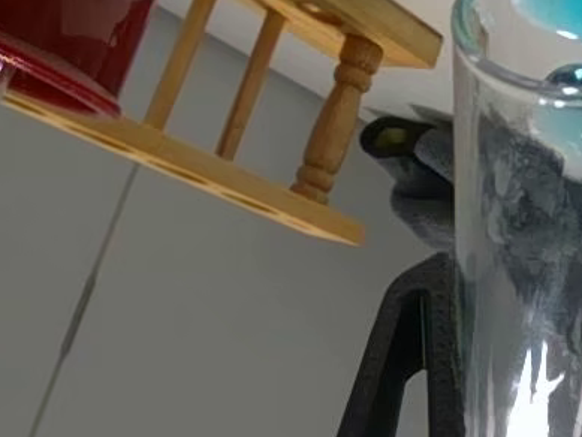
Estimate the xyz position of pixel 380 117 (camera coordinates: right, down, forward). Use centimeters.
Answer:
(5.6, -6.0, 59.0)

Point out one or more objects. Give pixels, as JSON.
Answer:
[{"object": "held tube", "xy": [545, 313]}]

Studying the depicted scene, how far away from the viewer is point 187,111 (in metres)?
0.579

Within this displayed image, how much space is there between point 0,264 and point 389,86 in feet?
0.732

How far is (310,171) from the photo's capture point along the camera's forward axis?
368mm

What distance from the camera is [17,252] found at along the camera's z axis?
539 millimetres

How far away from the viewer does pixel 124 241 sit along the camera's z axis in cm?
57.3

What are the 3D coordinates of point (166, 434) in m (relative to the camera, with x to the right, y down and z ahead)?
(-0.075, 0.134, 0.608)

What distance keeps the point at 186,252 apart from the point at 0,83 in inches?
15.36

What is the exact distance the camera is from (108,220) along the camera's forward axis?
565mm

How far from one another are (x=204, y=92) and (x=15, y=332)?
0.558 feet

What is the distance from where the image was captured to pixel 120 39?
0.542 feet

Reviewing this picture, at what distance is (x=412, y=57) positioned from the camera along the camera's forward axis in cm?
37.3

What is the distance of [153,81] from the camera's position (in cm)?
56.3
